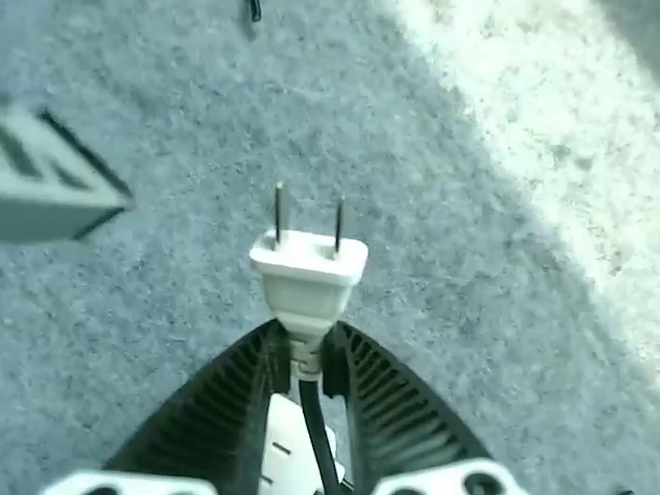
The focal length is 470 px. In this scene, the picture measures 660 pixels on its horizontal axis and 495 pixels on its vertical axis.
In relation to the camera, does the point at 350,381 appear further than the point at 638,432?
No

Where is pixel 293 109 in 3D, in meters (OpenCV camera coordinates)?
(-0.014, -0.054, 0.184)

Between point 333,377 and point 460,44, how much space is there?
0.146 metres

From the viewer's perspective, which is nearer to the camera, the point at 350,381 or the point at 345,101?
the point at 350,381

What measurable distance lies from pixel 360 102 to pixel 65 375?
0.151m

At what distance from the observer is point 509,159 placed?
0.623ft

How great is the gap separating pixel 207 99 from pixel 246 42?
27 millimetres

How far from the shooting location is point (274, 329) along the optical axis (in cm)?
11.8

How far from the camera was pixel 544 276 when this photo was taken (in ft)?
0.619

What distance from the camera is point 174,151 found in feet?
0.596

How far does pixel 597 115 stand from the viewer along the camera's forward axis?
194 mm

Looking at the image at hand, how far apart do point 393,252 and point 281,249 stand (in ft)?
0.302

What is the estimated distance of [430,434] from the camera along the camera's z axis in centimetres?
8.6

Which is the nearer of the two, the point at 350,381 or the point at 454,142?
the point at 350,381

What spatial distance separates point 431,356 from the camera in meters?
0.184

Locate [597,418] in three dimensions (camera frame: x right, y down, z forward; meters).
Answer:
(0.107, 0.069, 0.187)

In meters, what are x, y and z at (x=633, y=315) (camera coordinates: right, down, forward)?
(0.124, 0.028, 0.191)

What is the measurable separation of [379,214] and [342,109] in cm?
4.4

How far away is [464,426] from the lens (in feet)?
0.288

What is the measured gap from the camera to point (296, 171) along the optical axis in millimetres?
184

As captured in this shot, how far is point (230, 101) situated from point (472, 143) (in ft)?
0.319
